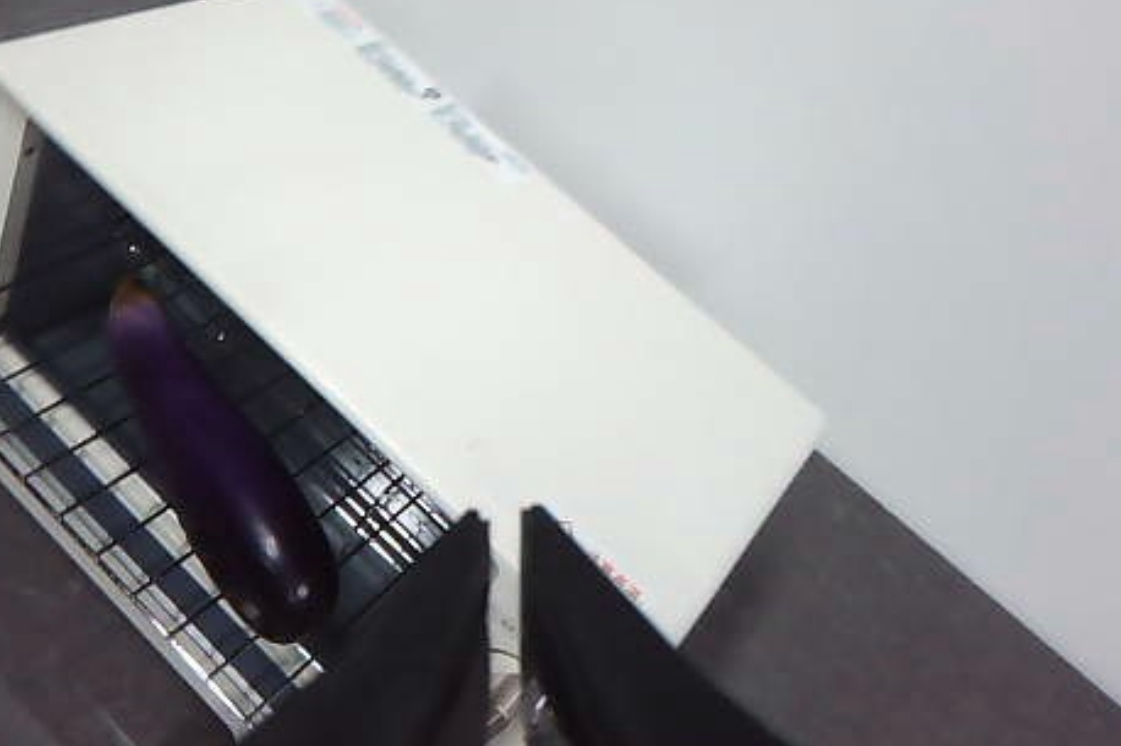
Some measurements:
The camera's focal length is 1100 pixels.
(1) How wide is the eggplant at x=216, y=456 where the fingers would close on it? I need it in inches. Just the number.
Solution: 1.9
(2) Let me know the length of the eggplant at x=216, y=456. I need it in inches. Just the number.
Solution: 7.0
